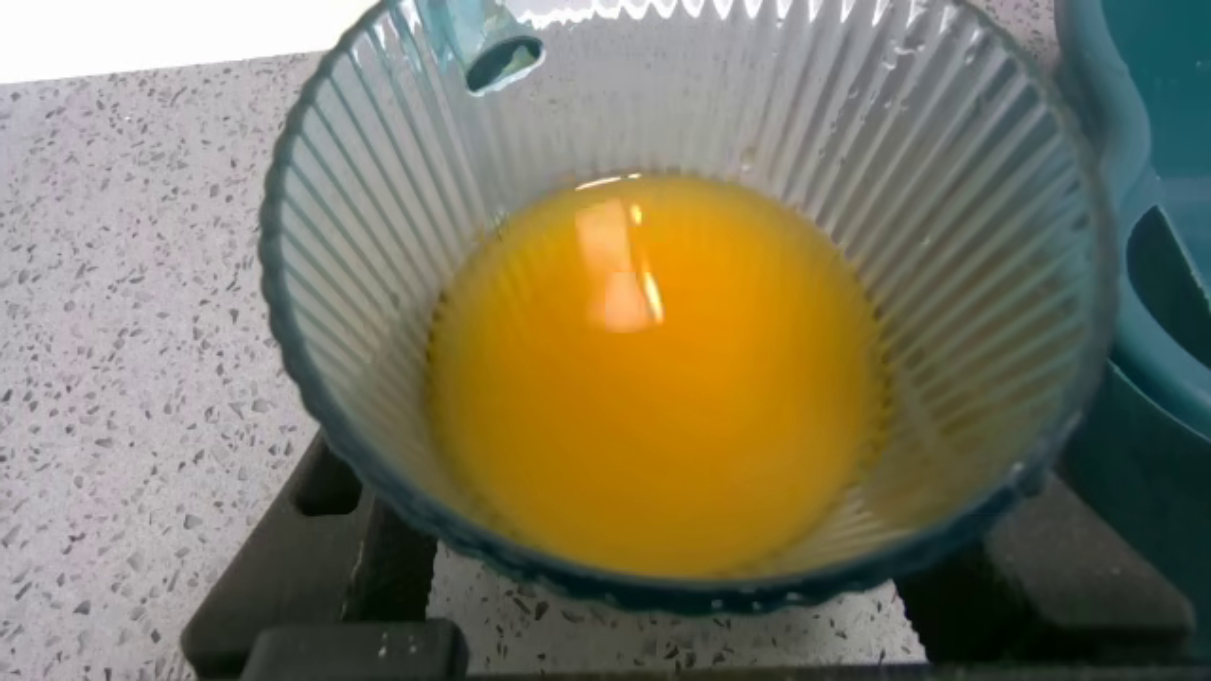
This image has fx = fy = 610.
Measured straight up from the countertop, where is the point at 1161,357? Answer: It's 8.0 centimetres up.
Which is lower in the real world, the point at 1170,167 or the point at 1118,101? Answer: It's the point at 1170,167.
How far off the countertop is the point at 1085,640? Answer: Its height is 7.6 centimetres.
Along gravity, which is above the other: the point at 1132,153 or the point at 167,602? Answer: The point at 1132,153 is higher.
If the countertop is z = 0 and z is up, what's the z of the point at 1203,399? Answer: It's 8.0 centimetres up.
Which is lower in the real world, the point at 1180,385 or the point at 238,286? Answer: It's the point at 238,286.
